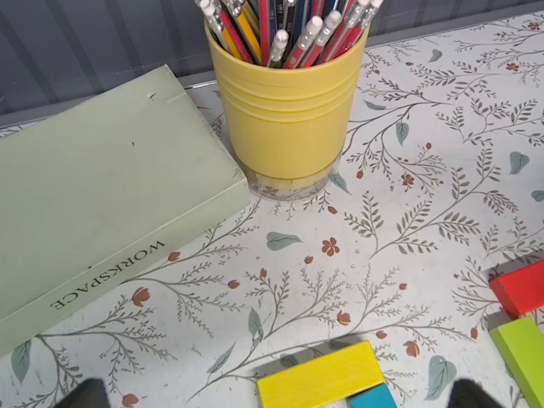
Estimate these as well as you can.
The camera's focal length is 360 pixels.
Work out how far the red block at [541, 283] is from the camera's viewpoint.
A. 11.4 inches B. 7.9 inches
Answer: A
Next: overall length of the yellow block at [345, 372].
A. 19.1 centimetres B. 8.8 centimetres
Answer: B
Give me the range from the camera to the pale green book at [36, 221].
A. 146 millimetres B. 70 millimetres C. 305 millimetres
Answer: C
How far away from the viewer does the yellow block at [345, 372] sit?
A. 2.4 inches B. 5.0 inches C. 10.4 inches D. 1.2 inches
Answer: C
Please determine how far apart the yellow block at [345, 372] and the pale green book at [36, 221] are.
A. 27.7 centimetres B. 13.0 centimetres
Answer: A
